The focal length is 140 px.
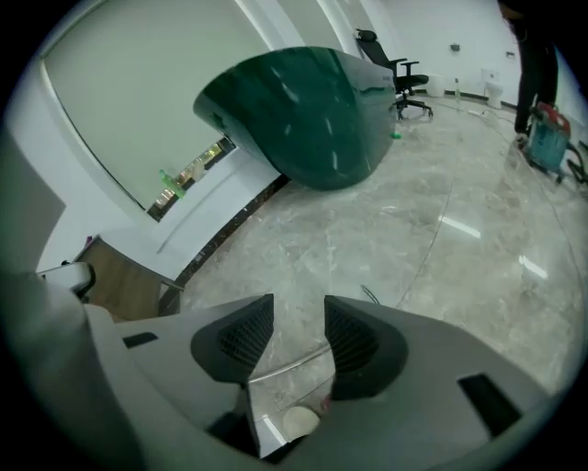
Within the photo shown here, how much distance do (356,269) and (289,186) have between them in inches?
31.78

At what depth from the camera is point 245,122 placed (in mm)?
367

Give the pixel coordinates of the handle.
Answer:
(289, 369)

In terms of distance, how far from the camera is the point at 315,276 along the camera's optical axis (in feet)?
1.682

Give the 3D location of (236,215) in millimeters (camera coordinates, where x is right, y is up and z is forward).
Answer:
(-435, 117, 977)

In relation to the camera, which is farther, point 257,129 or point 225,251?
point 225,251

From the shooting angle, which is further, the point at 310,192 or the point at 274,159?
the point at 310,192

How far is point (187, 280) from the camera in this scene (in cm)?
92.1

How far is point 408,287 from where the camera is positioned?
0.340 m

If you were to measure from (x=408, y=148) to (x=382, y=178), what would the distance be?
1.429 feet

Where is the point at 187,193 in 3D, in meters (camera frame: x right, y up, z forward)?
(-0.685, 0.242, 0.740)

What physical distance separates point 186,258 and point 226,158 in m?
0.770

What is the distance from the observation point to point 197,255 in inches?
36.02

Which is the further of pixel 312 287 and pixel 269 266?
pixel 269 266

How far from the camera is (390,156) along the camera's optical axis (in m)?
0.742

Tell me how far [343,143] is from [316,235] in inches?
15.96

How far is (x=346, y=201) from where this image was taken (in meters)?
0.680

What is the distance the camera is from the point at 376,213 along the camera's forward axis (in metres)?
0.553
